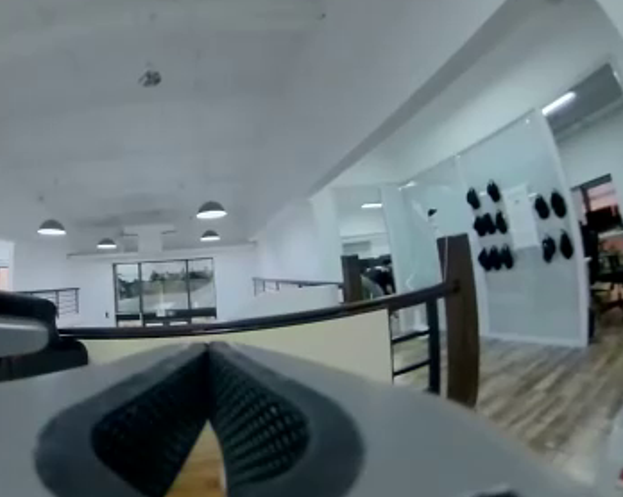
Where along the depth axis is the point at <169, 158>, counting from the camera? In meters, please.
Answer: 4.23 meters
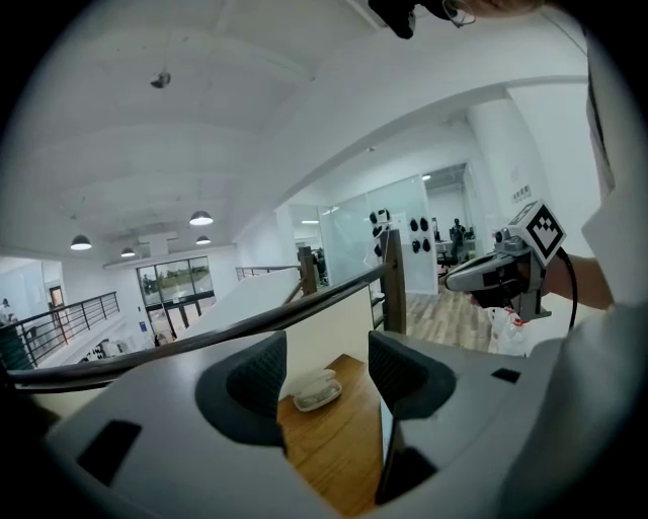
Where along the depth axis is the point at <326, 188>, counting from the camera? In meters, please.
Answer: 4.16 meters
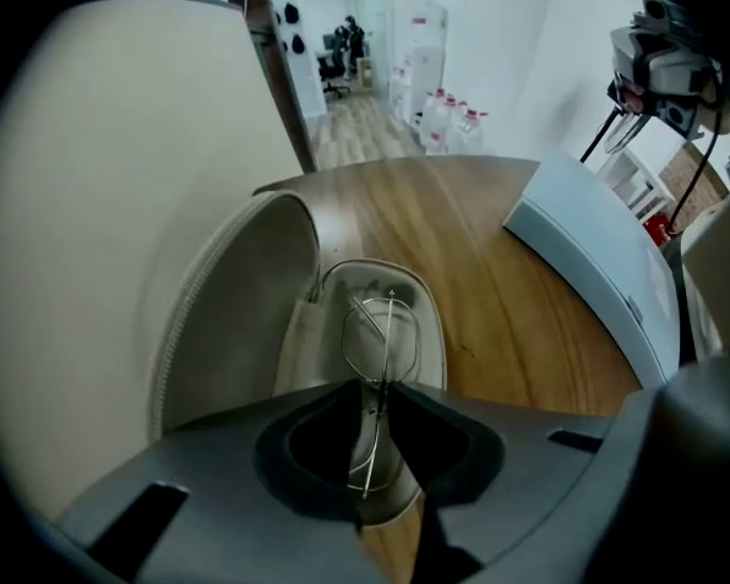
Where along the depth axis is the point at <480, 328>, counting from the camera? In meters, please.
Answer: 0.13 meters
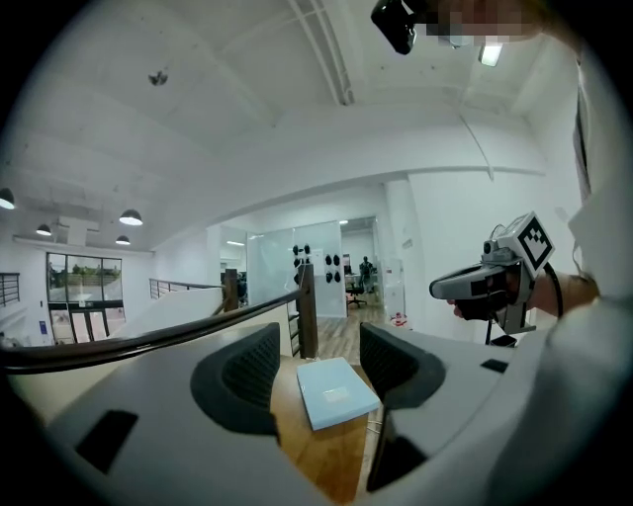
Where along the depth axis is the point at <330, 311>, counting from the camera? In meters, please.
Answer: 3.52 meters
